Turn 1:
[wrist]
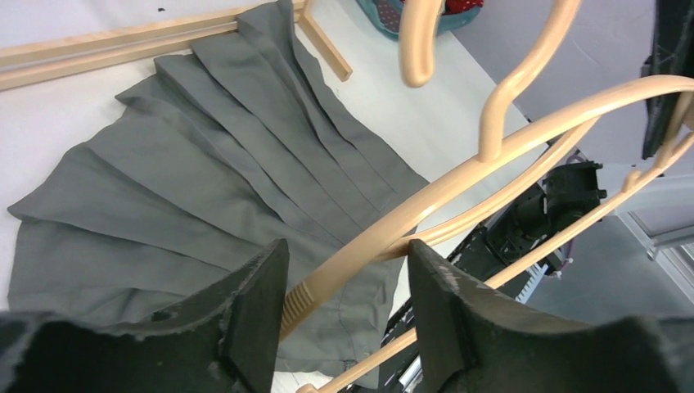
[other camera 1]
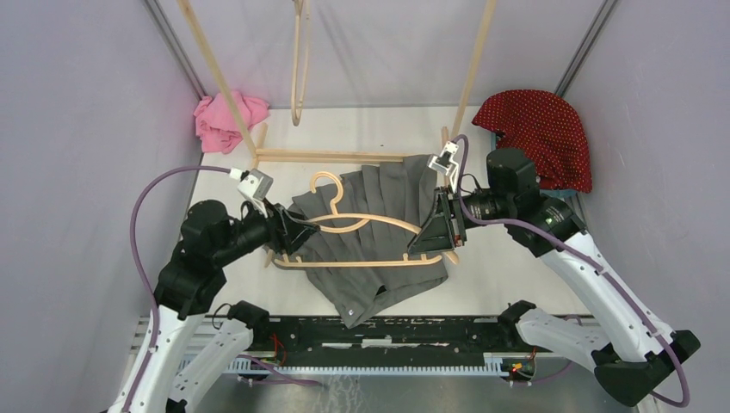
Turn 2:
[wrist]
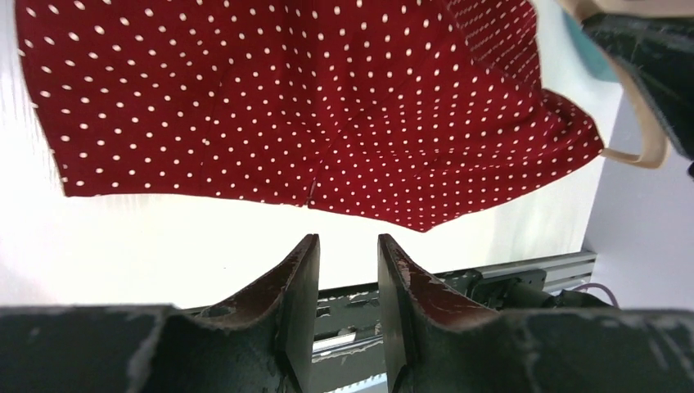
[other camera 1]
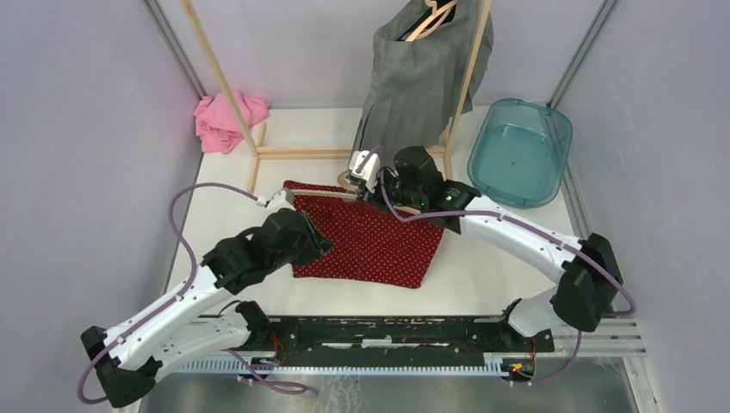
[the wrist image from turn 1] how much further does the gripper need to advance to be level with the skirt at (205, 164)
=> Approx. 20.8 centimetres
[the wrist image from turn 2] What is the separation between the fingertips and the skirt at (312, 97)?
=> Approx. 15.9 centimetres
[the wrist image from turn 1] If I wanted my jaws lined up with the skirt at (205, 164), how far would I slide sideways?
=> 16.6 centimetres left
